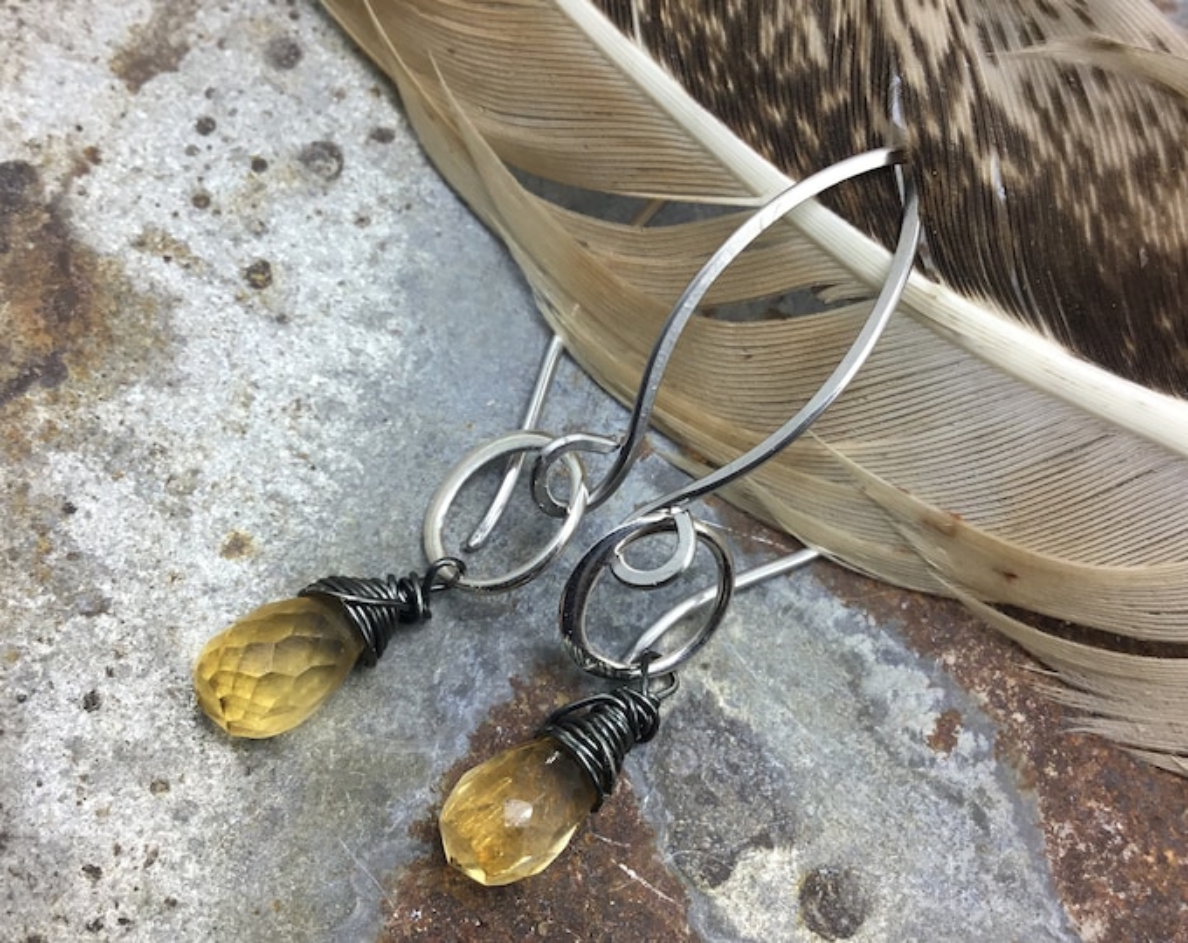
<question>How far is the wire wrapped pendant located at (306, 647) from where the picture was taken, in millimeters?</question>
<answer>About 88 millimeters</answer>
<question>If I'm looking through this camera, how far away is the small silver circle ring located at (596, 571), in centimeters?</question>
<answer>About 8.9 centimeters</answer>
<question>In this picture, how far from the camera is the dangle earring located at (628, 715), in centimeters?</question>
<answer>About 8.8 centimeters</answer>
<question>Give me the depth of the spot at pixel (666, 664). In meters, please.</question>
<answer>About 0.092 meters</answer>
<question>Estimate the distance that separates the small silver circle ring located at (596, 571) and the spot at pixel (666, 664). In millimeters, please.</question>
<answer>About 7 millimeters</answer>
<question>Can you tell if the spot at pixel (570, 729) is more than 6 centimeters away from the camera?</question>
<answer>Yes</answer>
